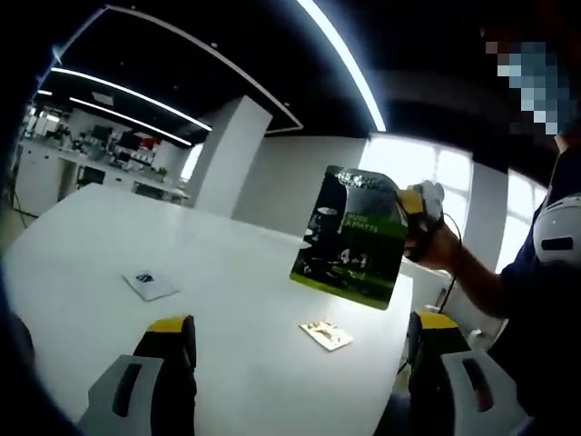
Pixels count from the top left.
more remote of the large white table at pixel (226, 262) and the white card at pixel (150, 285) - the large white table
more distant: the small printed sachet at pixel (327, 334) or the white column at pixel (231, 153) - the white column
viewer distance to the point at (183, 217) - 68 centimetres
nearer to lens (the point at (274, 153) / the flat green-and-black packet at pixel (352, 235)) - the flat green-and-black packet at pixel (352, 235)
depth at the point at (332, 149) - 297 centimetres
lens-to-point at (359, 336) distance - 26 centimetres
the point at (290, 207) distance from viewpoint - 319 centimetres
